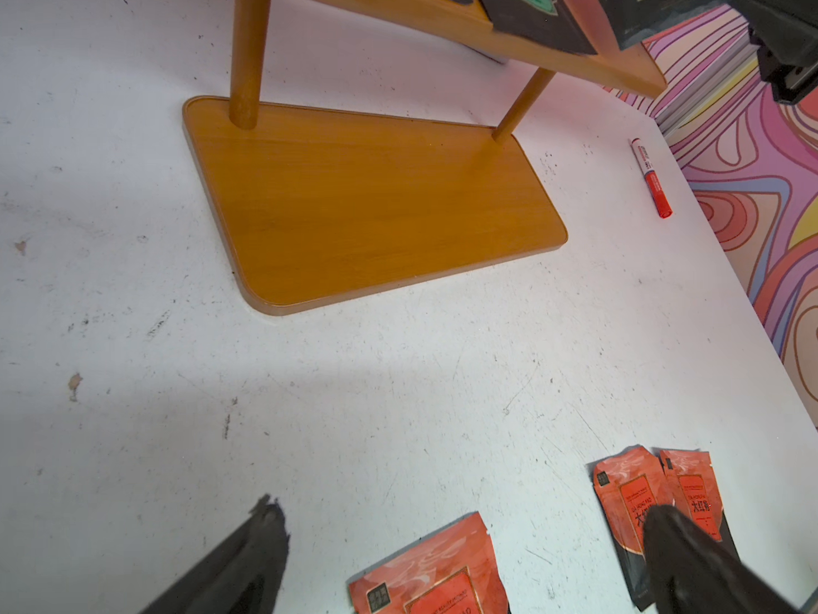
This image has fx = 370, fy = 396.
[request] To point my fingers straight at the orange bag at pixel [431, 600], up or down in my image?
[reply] down
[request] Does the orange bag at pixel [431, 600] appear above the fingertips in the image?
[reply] no
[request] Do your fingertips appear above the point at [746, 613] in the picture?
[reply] yes
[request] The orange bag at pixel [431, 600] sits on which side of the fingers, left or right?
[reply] left
